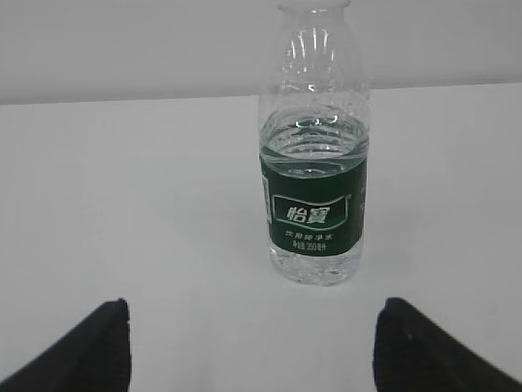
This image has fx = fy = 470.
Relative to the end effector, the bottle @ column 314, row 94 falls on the right.
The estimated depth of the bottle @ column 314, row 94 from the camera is 23.2 cm.
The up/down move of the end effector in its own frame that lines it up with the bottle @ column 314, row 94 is 3.1 cm up.
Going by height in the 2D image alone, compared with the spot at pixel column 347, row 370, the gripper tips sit higher.
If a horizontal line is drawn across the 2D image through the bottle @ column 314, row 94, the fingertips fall below it.
